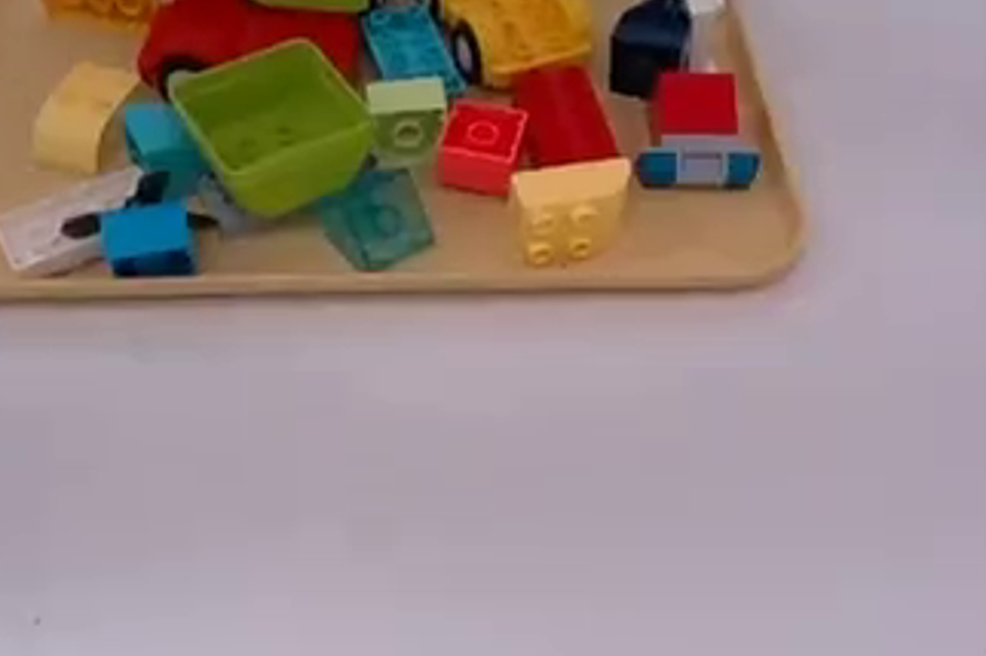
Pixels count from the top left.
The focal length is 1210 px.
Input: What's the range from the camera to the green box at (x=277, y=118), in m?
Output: About 0.501 metres
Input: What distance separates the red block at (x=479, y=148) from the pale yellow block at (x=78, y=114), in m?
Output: About 0.170 metres
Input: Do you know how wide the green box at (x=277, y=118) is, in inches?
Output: About 2.6 inches
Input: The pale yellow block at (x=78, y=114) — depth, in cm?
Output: About 50.8 centimetres
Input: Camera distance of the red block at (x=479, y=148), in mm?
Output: About 493 millimetres
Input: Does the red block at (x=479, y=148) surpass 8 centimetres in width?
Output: No
